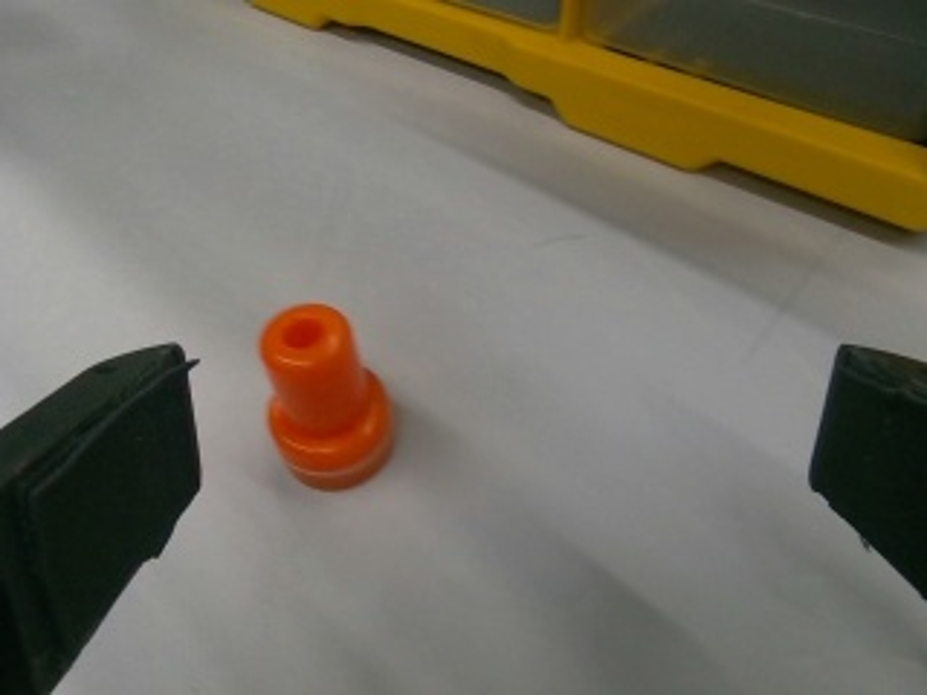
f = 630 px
The distance between the camera and the orange plug @ (331, 409) comes out to 123 mm.
In reality, the orange plug @ (331, 409) is 23 mm wide.
